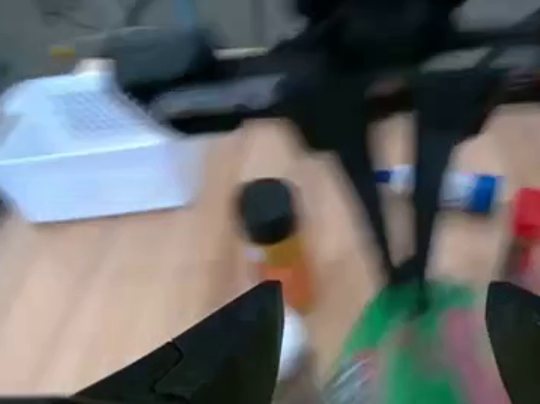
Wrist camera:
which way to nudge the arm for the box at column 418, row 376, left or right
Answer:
Compared with the jaws, the box at column 418, row 376 is off to the right.
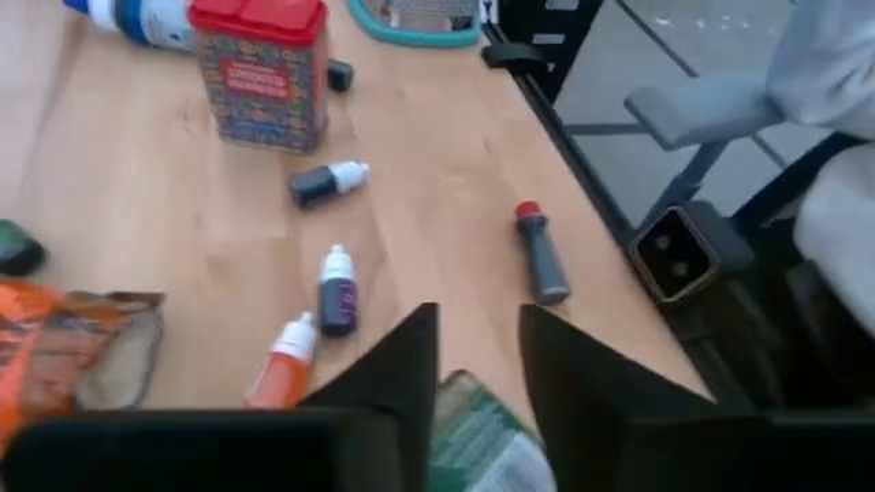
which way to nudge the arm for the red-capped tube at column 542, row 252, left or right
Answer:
Compared with the jaws, the red-capped tube at column 542, row 252 is off to the right.
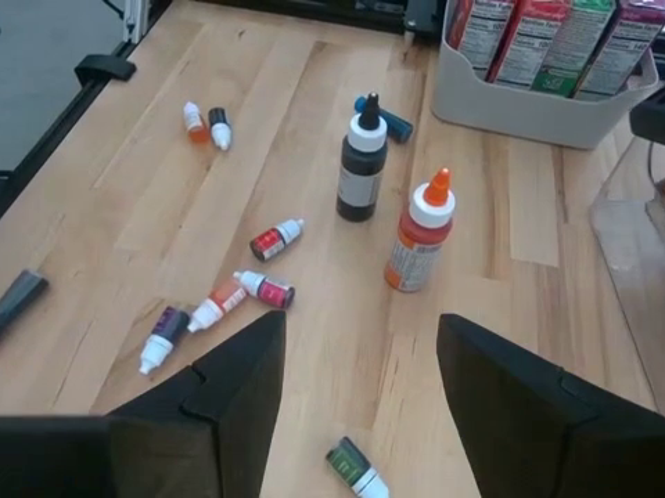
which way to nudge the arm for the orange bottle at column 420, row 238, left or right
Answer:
Compared with the jaws, the orange bottle at column 420, row 238 is off to the right.
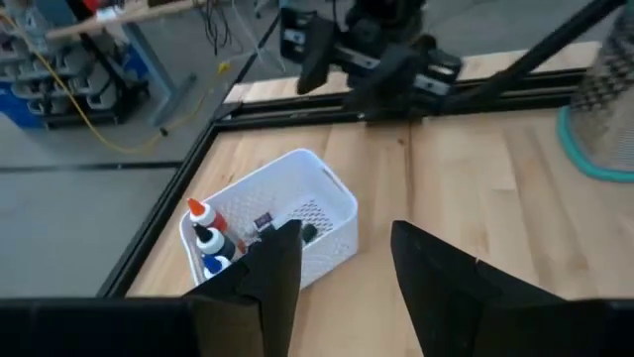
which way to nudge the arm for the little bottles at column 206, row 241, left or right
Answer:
Compared with the jaws, the little bottles at column 206, row 241 is off to the left.
